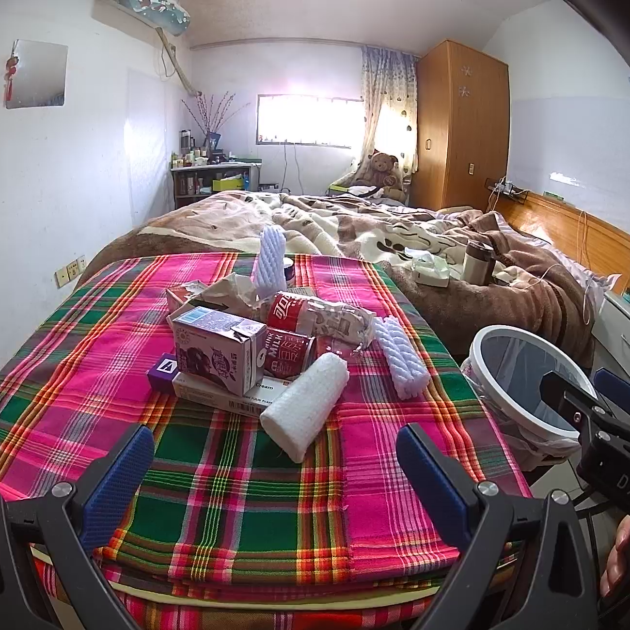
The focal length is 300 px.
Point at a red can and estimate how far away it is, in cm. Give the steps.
Pixel: (287, 354)
Endpoints: (284, 379), (293, 333)
Apparent size = √((293 - 284)² + (379 - 333)²) = 47 px
Actual size ≈ 4.1 cm
Depth = focal length × actual size / apparent size = 300 × 4.1 / 47 = 26.2 cm
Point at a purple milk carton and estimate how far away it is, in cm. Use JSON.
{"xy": [219, 356], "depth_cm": 22.2}
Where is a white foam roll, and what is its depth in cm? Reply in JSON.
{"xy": [307, 405], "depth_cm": 21.8}
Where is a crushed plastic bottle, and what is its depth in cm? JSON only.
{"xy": [319, 315], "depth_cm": 30.0}
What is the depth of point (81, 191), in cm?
118.8
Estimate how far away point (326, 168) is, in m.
2.391
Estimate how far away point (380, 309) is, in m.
0.401
